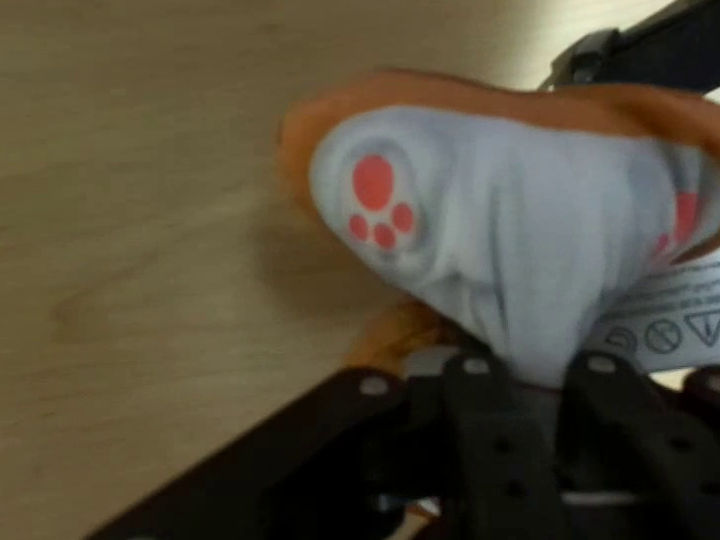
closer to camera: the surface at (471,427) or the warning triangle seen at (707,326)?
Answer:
The surface at (471,427).
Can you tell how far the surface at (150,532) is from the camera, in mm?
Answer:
88 millimeters.
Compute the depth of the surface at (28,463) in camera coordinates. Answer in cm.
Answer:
21.2 centimeters.
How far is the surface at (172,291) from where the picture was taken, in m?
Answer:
0.202 meters.
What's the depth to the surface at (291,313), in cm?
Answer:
21.9 centimeters.
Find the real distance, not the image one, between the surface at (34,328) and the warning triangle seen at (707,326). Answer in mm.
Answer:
164 millimeters.
